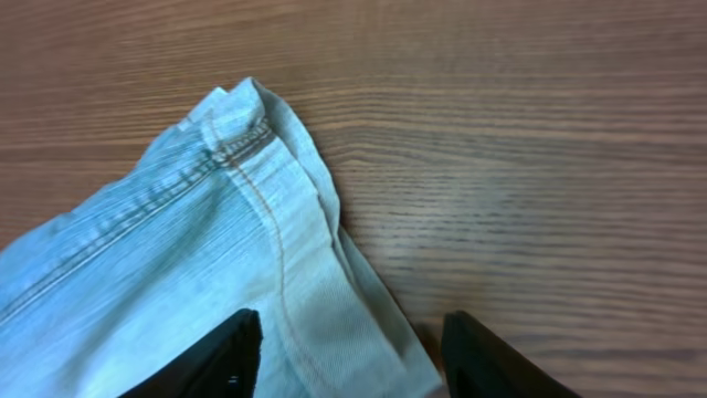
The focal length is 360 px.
depth of pixel (376, 187) relative to pixel (340, 280), how much more
Give it in cm. No need to be exact. Format: JSON
Answer: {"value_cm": 3}
Distance of pixel (668, 240) from the lens (cm)? No need to be exact. Format: JSON
Answer: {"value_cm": 16}
How long would a straight line from pixel (668, 240) to pixel (376, 187) be (cm)? No need to be exact. Format: JSON
Answer: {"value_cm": 13}
what's the real distance pixel (340, 280) to pixel (605, 77)
Give it in cm. No need to be exact. Format: JSON
Answer: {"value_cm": 17}
Quick one: depth of pixel (616, 92) (cm)? No need to be exact. Format: JSON
Answer: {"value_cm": 18}
What distance separates pixel (666, 185) from the camera (cm)? No need to be exact. Format: JSON
Answer: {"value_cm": 16}
How far does pixel (119, 199) lie from the point of view of this shot (cm)? No need to be exact. Format: JSON
Answer: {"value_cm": 18}
